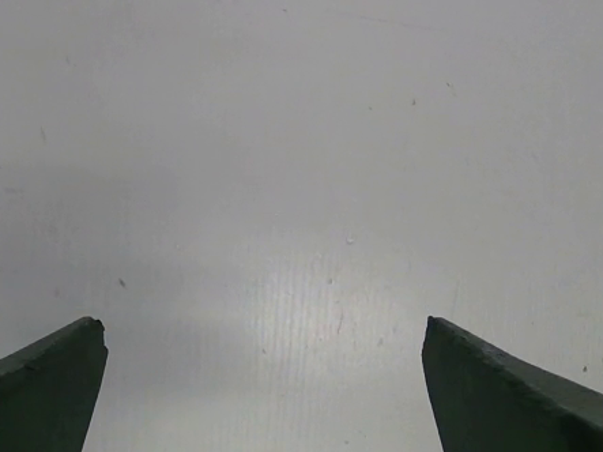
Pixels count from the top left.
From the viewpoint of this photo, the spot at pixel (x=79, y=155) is 0.288 metres away.
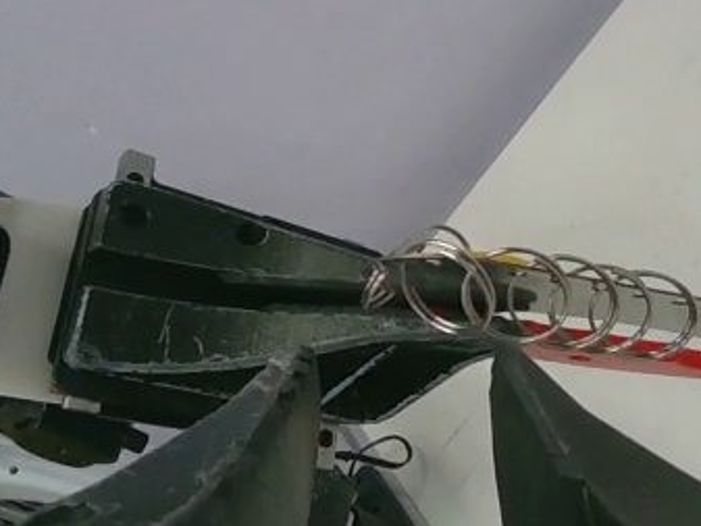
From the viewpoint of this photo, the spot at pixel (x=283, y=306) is 0.227 metres away.
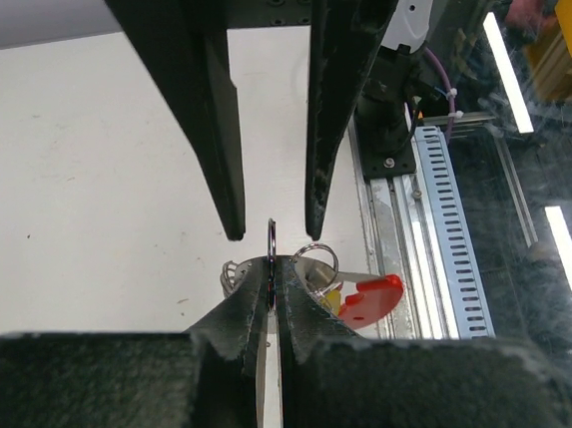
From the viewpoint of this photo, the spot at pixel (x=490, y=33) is 0.611 metres away.
